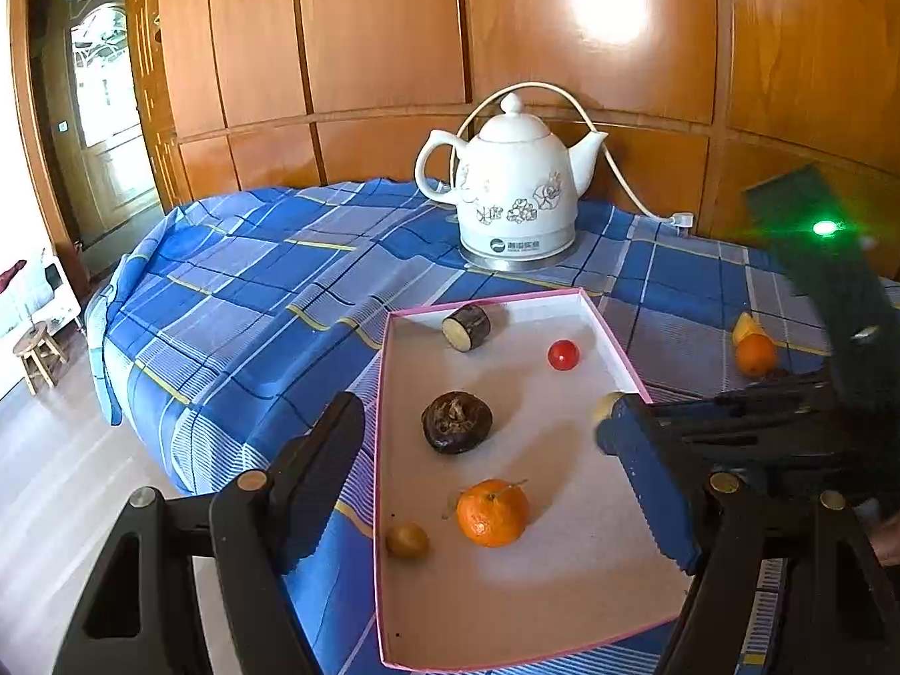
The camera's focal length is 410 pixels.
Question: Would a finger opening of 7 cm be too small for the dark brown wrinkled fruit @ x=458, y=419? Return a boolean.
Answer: False

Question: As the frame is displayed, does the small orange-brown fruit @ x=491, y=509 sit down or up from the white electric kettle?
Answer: down

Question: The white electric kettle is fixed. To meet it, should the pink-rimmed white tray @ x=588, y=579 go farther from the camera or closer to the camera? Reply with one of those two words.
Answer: farther

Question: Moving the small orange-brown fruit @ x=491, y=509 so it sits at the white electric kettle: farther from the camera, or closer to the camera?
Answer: farther

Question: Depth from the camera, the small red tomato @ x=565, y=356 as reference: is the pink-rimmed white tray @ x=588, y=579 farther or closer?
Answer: closer

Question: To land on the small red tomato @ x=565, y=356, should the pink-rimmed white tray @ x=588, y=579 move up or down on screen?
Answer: up

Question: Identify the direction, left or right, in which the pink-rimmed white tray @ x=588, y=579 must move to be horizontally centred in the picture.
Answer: left

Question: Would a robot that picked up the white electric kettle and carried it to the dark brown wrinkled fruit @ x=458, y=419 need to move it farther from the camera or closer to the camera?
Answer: closer

